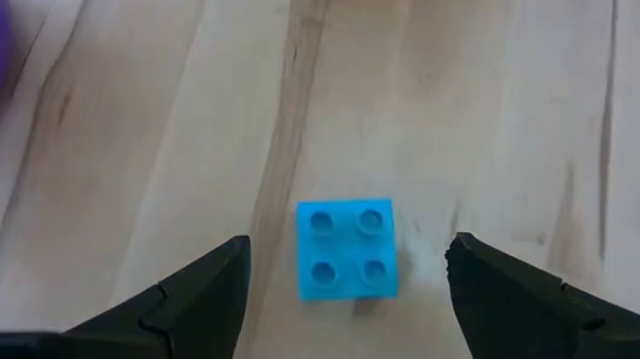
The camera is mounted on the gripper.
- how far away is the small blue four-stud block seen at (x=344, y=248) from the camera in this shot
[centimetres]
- around 12.6cm
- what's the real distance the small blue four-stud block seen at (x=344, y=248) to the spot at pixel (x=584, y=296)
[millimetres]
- around 70mm
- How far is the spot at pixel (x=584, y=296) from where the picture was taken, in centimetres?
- around 6.8cm
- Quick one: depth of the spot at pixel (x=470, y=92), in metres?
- around 0.160m
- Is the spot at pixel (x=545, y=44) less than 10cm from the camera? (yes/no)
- no
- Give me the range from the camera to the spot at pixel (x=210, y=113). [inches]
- around 6.2in
